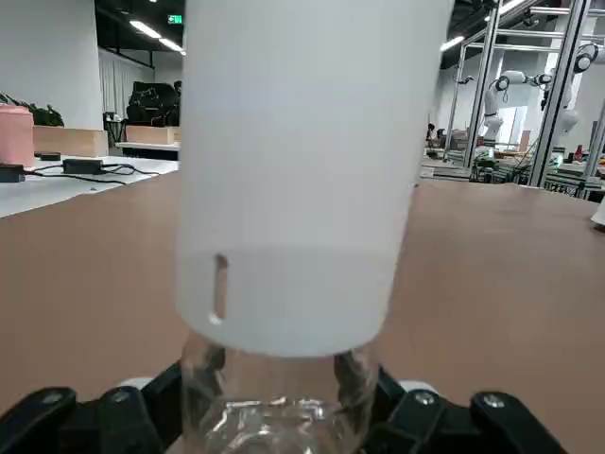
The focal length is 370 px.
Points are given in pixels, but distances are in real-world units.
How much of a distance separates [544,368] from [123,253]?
0.378 m

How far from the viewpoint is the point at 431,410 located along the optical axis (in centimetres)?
9.7

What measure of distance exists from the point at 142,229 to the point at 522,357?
0.426 meters

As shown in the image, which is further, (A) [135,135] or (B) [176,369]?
(A) [135,135]

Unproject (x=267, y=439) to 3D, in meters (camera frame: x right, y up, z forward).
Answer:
(-0.011, -0.060, 0.106)

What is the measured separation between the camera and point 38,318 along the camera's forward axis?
9.74 inches

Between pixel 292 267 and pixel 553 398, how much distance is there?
0.673 feet

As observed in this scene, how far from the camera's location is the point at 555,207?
2.861 ft

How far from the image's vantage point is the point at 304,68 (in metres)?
0.076

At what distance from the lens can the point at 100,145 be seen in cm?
133.9

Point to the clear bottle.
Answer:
[278, 410]

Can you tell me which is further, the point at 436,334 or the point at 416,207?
the point at 416,207

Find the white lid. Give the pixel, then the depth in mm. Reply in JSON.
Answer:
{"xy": [299, 171], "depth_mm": 82}

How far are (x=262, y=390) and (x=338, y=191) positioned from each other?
0.060 metres

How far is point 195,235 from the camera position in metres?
0.092

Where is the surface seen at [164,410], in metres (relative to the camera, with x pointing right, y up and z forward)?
(-0.037, -0.048, 0.097)

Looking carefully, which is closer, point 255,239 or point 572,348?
point 255,239

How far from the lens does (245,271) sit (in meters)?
0.089

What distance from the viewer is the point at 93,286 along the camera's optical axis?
30.1cm
